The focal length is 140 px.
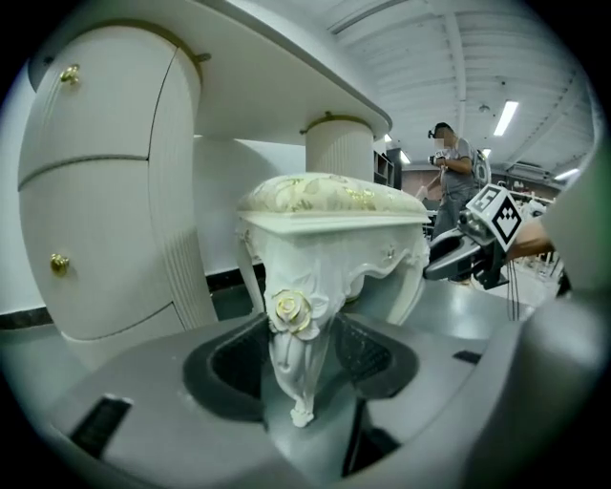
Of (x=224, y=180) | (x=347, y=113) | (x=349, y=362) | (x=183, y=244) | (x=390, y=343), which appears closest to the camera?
(x=390, y=343)

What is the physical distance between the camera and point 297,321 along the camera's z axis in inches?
3.77

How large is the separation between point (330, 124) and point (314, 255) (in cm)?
52.3

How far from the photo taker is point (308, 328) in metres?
0.097

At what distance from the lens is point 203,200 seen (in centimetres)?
54.4

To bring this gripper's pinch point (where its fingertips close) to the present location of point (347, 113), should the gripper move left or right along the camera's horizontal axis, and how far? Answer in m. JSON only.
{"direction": "right", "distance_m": 0.130}

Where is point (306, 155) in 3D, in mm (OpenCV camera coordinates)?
(5, -351, 514)

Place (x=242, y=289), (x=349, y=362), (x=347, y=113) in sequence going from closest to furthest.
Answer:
(x=349, y=362)
(x=347, y=113)
(x=242, y=289)

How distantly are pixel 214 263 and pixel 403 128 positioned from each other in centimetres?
466.1

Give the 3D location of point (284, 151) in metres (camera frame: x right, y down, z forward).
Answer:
(-0.115, -0.518, 0.717)

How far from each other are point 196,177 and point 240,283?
567mm

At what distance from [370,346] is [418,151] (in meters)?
5.980

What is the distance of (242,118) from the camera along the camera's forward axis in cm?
39.0

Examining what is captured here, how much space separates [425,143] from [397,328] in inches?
214.78

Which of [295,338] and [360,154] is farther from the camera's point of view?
[360,154]

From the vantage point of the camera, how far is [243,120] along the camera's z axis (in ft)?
1.332

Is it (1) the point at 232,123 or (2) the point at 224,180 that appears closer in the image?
(1) the point at 232,123

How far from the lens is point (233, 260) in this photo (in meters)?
0.694

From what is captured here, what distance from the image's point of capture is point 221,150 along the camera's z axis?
1.727 ft

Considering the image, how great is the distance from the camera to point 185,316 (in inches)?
8.13

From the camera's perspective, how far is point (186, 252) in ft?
0.752

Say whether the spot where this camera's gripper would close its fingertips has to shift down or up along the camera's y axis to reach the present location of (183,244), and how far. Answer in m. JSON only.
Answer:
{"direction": "up", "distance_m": 0.052}

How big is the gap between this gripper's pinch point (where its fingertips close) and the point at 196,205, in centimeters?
67.9

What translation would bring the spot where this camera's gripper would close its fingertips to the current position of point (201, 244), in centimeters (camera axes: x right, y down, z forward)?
(-48.8, -5.0, 47.4)

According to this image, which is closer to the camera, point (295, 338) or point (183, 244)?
point (295, 338)

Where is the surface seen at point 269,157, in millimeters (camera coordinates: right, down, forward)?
(-188, -458, 678)

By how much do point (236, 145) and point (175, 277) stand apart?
64.4 centimetres
